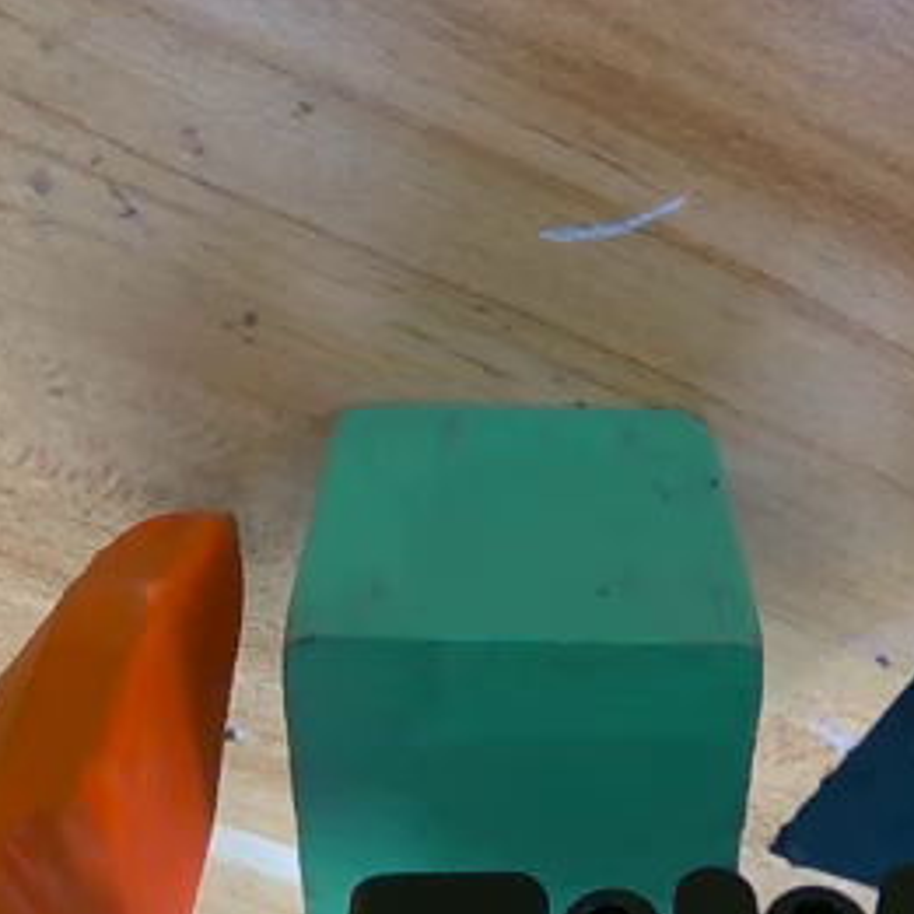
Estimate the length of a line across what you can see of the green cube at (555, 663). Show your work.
Actual size ≈ 3.9 cm
Endpoints: (285, 688), (759, 645)
Size in pixels = √((759 - 285)² + (688 - 645)²) = 476 px
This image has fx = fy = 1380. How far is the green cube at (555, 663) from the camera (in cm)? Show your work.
Distance = focal length · actual size / size in pixels = 1380 · 3.9 / 476 = 11.3 cm
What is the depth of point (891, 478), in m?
0.152
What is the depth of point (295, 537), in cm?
15.6
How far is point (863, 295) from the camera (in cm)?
14.0
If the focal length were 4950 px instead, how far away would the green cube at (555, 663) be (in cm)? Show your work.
Distance = focal length · actual size / size in pixels = 4950 · 3.9 / 476 = 40.6 cm
